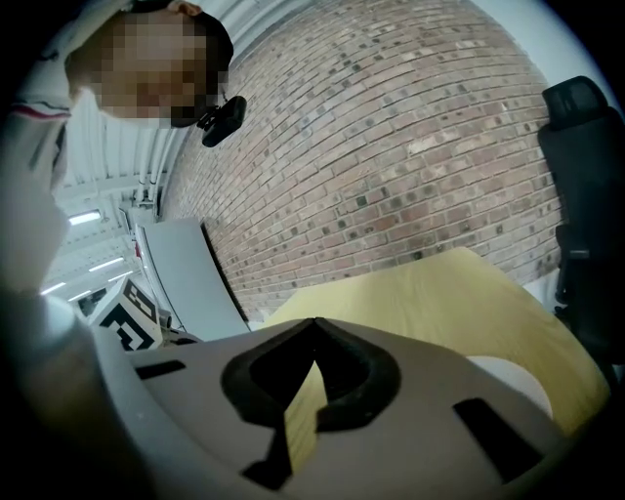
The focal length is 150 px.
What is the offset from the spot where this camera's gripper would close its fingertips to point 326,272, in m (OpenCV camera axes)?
(0.072, 0.085, 0.661)

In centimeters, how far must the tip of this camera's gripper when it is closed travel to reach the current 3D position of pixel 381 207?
57.7

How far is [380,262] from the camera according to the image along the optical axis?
0.625m

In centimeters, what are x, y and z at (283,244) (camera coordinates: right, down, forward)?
(-17.8, -1.3, 84.3)

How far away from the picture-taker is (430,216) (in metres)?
0.483

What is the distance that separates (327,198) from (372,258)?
339mm

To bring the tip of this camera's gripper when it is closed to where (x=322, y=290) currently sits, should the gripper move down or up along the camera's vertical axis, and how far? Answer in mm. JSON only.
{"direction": "down", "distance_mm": 101}

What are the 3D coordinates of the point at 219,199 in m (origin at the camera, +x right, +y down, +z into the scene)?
(-0.758, -0.375, 1.026)

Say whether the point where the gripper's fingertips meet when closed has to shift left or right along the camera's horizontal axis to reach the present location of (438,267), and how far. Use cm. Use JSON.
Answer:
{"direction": "right", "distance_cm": 31.8}

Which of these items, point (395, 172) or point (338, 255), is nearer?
point (395, 172)

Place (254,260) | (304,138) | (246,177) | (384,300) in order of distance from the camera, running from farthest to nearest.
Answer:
(254,260) > (246,177) > (304,138) > (384,300)

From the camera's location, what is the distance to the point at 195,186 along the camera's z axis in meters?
1.167

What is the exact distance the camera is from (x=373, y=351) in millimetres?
61

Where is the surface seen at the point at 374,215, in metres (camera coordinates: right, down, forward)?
(0.251, -0.132, 0.583)

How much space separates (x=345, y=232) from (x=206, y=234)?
1.361 meters

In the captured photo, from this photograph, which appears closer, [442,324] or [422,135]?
[442,324]

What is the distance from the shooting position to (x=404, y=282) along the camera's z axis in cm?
32.0

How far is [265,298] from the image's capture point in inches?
42.65

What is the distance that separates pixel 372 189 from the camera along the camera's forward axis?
21.94 inches

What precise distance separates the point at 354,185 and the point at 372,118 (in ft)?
0.966

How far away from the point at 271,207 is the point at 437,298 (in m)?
0.820

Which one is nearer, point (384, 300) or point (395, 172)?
point (384, 300)

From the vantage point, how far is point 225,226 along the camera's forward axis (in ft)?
3.522

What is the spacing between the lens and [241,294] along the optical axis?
1.241m

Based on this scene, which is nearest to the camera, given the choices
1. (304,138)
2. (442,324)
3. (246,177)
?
(442,324)

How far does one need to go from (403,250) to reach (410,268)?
0.740ft

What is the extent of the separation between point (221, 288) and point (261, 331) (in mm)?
1420
